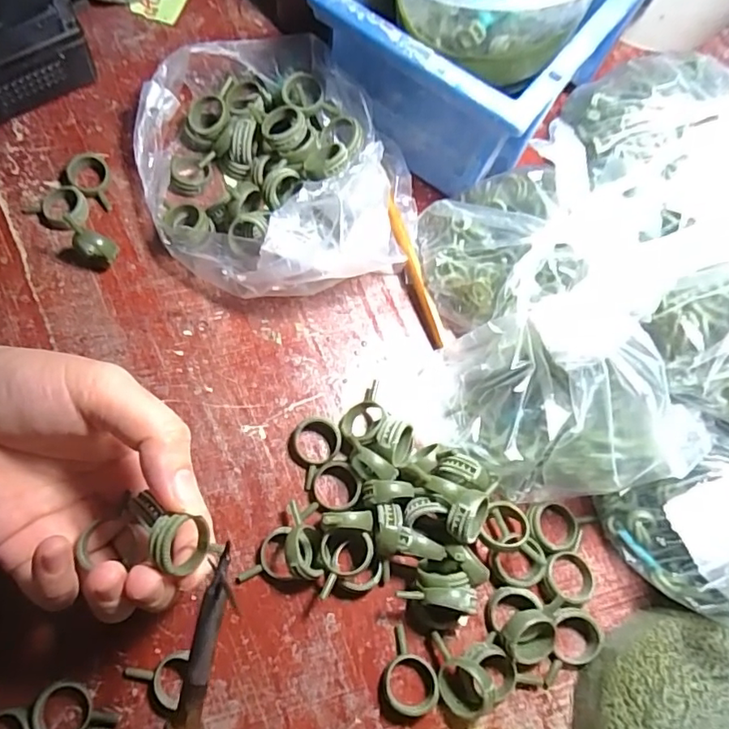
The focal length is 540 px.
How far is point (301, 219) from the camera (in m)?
0.265
